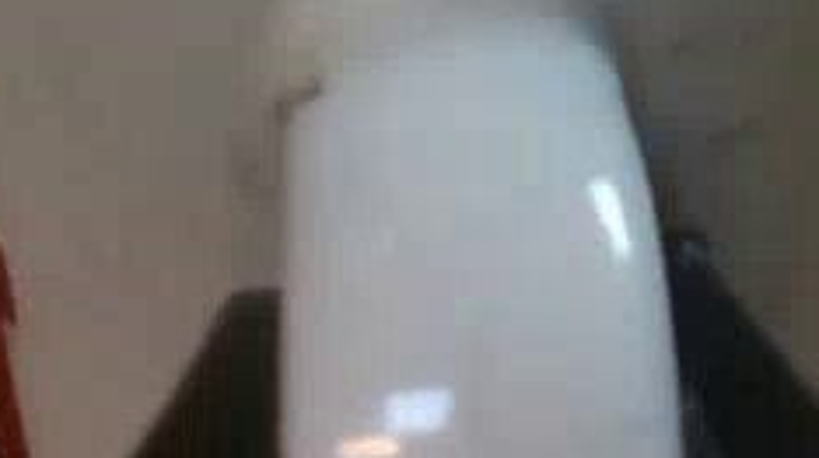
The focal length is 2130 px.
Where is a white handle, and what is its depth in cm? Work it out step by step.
Pixel: (481, 386)
Edge pixels: (283, 349), (671, 342)
Size in pixels = √((671 - 283)² + (349 - 342)²) = 388 px
Real size ≈ 1.6 cm
Distance = focal length × real size / size in pixels = 2130 × 1.6 / 388 = 8.8 cm
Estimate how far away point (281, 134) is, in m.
0.110
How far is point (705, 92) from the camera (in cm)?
12.2
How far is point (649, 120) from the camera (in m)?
0.121
